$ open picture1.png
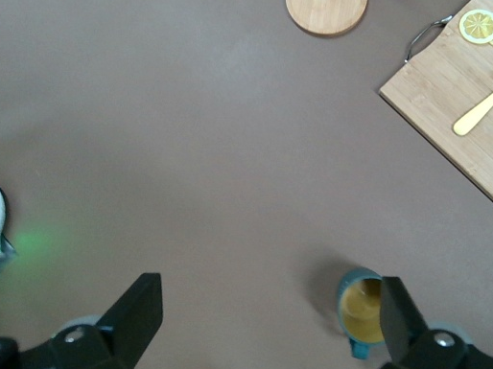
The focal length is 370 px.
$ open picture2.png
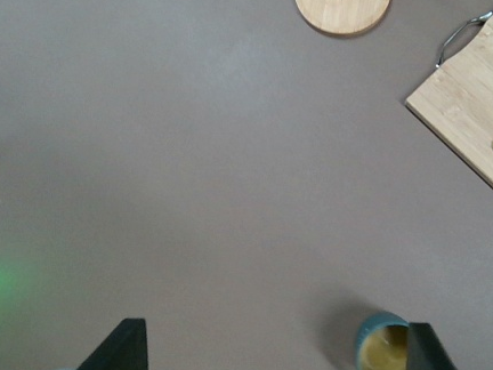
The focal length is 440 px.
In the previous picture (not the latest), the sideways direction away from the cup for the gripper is left.
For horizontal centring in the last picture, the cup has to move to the left.
